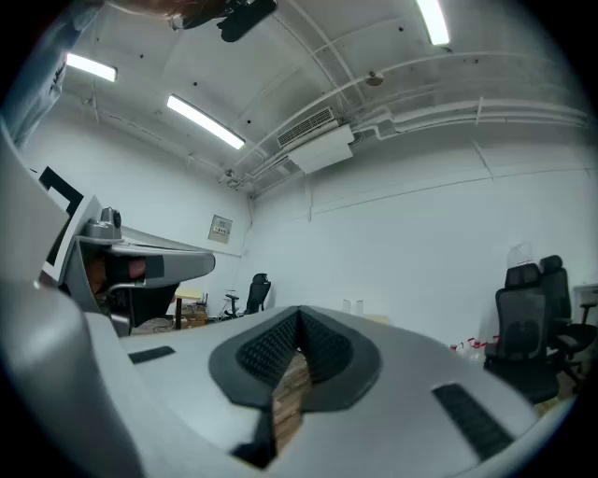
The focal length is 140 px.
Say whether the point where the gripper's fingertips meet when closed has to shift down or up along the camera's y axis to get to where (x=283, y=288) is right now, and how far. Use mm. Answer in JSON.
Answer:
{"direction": "down", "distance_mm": 724}

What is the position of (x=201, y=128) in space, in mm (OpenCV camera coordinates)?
(-1576, -1745, 1633)

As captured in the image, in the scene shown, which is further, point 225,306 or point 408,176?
point 225,306

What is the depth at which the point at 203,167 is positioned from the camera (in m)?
2.365

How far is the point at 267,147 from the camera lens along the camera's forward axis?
7.069 ft

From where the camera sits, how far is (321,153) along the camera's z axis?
1.779m

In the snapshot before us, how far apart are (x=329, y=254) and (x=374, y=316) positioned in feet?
2.956

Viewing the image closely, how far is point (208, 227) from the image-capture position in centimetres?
246.3

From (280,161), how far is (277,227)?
118.0 centimetres

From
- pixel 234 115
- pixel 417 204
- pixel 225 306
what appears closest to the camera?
pixel 417 204

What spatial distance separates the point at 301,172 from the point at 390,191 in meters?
1.586

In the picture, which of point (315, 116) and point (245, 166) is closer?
point (315, 116)

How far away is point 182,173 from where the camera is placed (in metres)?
2.082

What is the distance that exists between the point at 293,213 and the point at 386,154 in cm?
168.6

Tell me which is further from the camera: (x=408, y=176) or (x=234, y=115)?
(x=234, y=115)

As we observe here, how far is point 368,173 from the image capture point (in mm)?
1736

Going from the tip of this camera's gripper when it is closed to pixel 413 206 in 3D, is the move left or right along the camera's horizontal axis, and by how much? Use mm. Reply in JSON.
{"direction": "right", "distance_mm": 1246}

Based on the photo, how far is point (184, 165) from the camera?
2.100 meters

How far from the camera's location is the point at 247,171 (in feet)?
8.755

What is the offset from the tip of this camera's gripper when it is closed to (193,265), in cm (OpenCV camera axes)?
(-9.5, -2.7, 0.9)

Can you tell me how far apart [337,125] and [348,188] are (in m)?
0.831

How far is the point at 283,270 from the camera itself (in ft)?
7.291

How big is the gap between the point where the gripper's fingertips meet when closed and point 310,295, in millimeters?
1854

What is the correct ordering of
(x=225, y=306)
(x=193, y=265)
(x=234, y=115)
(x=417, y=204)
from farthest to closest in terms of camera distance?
(x=225, y=306)
(x=234, y=115)
(x=417, y=204)
(x=193, y=265)

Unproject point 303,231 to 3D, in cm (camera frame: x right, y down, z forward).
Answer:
(3.7, -11.0, 217.2)

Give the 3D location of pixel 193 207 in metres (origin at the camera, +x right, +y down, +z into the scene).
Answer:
(-1.996, -0.570, 2.253)

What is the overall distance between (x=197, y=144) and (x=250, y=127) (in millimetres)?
1034
